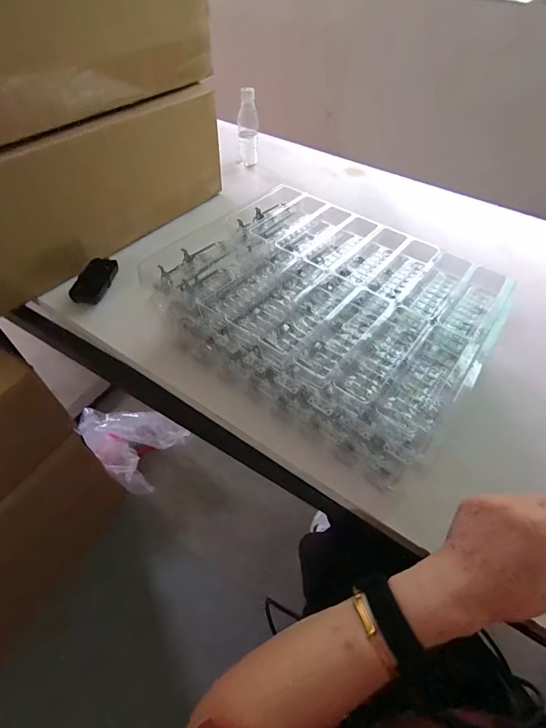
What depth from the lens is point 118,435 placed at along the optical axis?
1.127 m

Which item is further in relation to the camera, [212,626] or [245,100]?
[212,626]

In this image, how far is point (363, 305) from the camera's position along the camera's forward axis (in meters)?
0.510

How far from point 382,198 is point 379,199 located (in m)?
0.013

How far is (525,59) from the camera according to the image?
3.970 feet

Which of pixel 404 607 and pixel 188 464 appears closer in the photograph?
pixel 404 607

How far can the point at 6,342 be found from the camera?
913mm

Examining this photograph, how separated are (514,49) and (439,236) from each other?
34.72 inches

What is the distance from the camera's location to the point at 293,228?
60.4 centimetres

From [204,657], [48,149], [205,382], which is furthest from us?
[204,657]

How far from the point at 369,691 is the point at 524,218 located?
3.448 ft

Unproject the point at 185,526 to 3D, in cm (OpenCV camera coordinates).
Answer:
(-27.8, 51.6, 113.1)

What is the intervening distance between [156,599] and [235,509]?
335mm

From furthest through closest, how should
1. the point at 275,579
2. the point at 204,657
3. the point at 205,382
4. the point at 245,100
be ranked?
the point at 275,579
the point at 204,657
the point at 245,100
the point at 205,382

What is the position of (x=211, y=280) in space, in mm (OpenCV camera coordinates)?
(-91, -125, 531)

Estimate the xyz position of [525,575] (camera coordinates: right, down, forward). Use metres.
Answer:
(0.186, 0.156, 0.263)

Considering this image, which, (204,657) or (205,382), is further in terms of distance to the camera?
(204,657)

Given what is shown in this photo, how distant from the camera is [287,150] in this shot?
1.064 metres

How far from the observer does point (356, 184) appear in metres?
0.941

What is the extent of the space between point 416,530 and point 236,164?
3.186 feet

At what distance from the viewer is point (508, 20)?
1.170 metres

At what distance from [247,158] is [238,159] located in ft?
0.095

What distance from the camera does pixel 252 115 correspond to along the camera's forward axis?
0.899 meters
